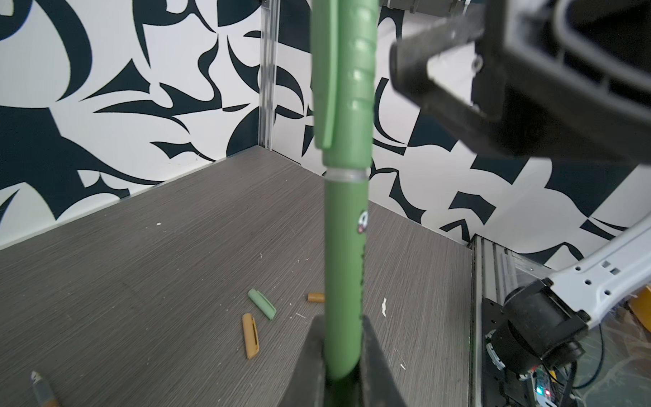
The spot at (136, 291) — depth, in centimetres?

Roughly 39 cm from the viewpoint.

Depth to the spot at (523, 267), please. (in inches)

Roughly 22 in from the viewpoint.

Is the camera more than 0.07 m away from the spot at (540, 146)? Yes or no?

yes

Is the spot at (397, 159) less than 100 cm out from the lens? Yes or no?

yes

